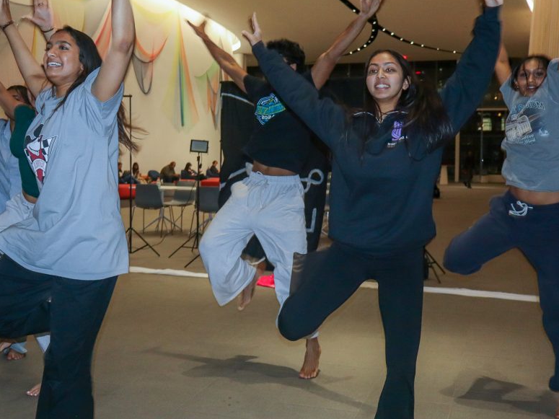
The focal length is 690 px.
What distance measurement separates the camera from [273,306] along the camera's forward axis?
18.1ft

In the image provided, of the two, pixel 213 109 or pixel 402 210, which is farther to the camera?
pixel 213 109

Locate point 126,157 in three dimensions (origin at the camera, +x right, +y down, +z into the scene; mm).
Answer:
(-3962, -1346, 17599)

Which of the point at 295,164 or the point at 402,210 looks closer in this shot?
the point at 402,210

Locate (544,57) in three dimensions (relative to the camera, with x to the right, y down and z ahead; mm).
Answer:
(1242, -717, 3275)

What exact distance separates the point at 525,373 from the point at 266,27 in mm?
18936

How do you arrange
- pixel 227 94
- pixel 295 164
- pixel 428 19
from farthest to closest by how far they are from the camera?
pixel 428 19 > pixel 227 94 > pixel 295 164

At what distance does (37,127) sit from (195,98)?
19250 mm

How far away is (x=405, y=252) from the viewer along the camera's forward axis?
2.43 m

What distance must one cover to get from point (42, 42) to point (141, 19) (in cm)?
416

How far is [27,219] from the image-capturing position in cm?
240

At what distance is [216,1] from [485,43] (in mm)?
17461

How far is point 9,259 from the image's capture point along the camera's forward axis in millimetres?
2369

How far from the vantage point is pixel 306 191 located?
4.39 metres

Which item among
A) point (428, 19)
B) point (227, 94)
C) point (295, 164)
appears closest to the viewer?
point (295, 164)

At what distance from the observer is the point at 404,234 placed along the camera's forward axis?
2391mm

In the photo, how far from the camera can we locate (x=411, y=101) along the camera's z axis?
98.9 inches

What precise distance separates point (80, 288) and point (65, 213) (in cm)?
25

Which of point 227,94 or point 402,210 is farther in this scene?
point 227,94

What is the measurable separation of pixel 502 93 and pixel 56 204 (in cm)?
239

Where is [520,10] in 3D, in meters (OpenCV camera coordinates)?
(7.12, -5.90, 20.55)

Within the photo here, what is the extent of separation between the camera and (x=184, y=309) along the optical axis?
5.28 meters

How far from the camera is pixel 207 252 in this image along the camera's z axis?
12.0ft
